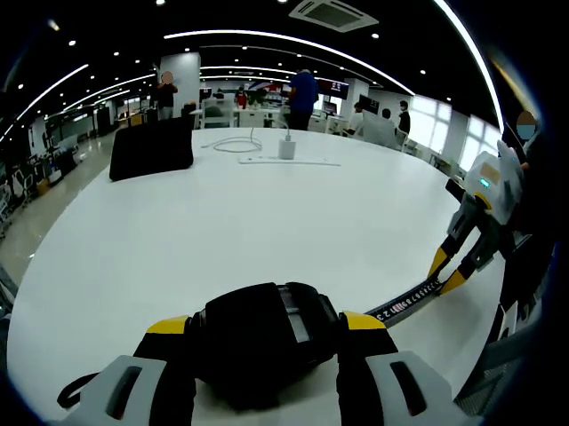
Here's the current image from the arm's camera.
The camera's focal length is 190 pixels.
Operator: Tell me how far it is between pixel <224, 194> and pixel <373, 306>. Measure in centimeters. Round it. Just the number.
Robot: 27
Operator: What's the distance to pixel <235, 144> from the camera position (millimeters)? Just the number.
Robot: 592
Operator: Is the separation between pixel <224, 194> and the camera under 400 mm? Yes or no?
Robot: Yes
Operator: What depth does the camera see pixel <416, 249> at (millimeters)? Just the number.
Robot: 240
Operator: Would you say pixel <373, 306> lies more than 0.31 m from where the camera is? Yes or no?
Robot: No
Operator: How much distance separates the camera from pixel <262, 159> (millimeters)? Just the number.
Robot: 473
